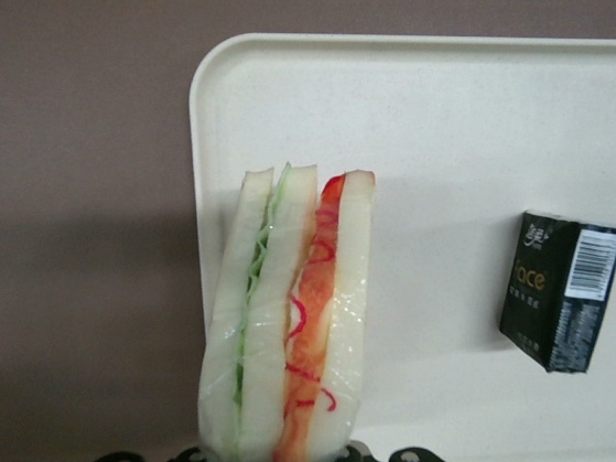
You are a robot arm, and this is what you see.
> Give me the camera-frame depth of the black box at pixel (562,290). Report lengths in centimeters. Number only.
20.5
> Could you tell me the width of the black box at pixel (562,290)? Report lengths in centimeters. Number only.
5.2
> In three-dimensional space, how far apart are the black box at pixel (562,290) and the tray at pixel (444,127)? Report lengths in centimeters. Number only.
10.6
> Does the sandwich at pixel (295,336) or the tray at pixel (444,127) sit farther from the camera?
tray
